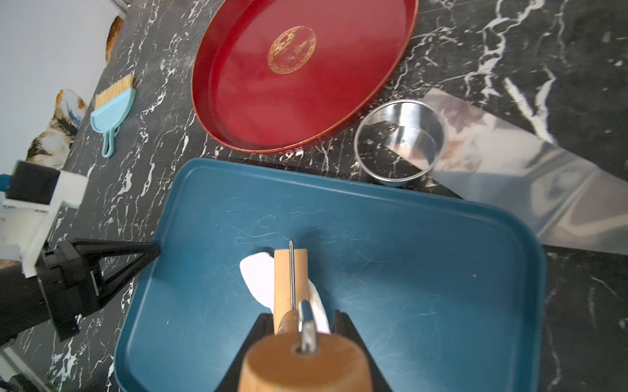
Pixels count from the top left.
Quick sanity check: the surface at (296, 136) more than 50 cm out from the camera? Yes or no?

No.

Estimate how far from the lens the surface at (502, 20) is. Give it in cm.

About 20.6 cm.

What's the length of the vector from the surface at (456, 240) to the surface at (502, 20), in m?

About 0.201 m.

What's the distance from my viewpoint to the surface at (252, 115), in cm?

About 29.0 cm.

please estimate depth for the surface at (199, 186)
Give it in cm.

About 29.5 cm.

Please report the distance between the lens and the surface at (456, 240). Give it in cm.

About 17.5 cm.

